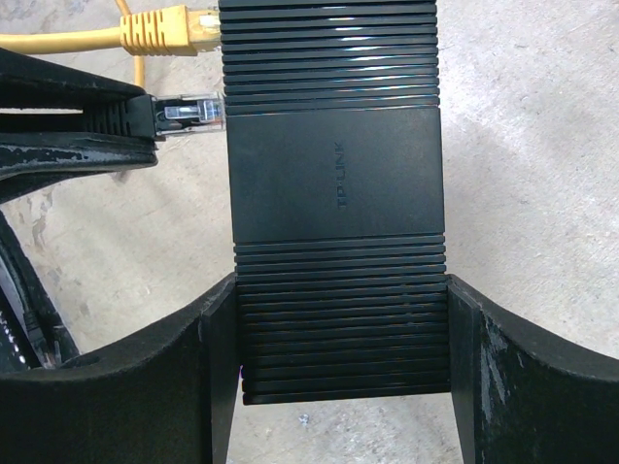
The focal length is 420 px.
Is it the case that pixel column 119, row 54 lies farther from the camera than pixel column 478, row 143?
Yes
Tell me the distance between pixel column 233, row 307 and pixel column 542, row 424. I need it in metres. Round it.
The distance is about 0.09 m.
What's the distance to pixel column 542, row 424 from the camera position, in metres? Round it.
Depth: 0.08 m.
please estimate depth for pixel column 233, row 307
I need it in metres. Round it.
Close to 0.13 m.
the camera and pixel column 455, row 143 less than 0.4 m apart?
Yes
